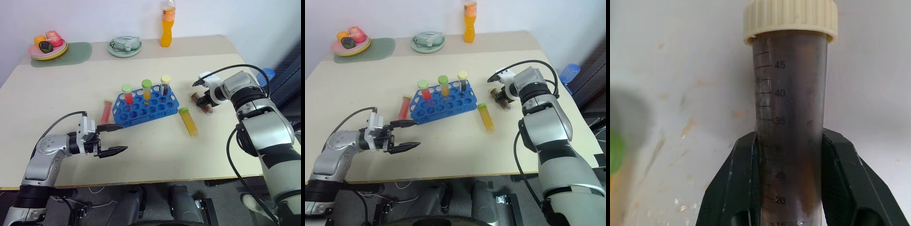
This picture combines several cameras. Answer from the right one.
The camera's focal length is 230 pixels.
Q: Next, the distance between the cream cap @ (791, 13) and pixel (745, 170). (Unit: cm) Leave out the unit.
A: 5.0
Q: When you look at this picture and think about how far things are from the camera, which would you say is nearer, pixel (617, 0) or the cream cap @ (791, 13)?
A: cream cap @ (791, 13)
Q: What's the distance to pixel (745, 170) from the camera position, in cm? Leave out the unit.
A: 6.9
